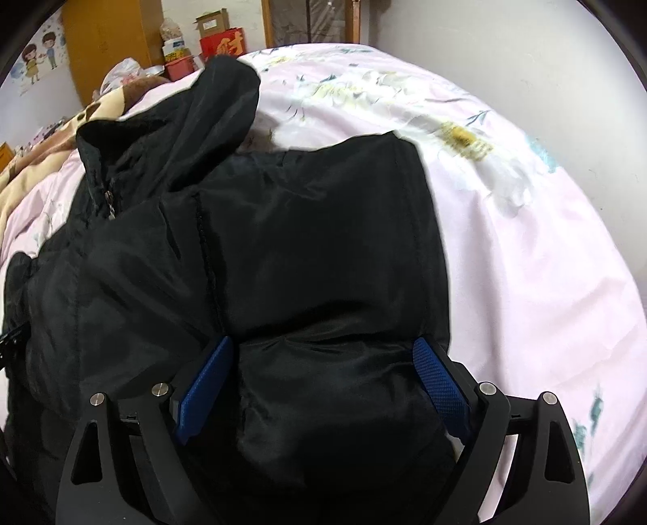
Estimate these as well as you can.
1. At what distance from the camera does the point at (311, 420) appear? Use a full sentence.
The estimated depth of the point at (311, 420) from the camera is 8.7 centimeters.
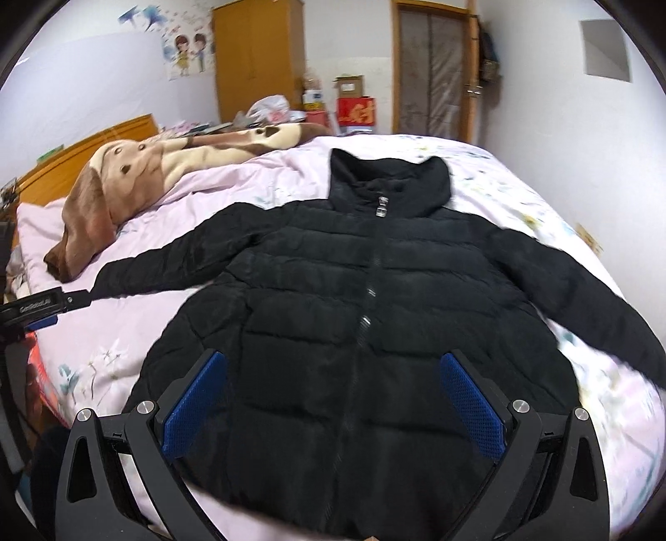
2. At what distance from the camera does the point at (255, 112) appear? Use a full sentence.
The estimated depth of the point at (255, 112) from the camera is 175.0 centimeters.
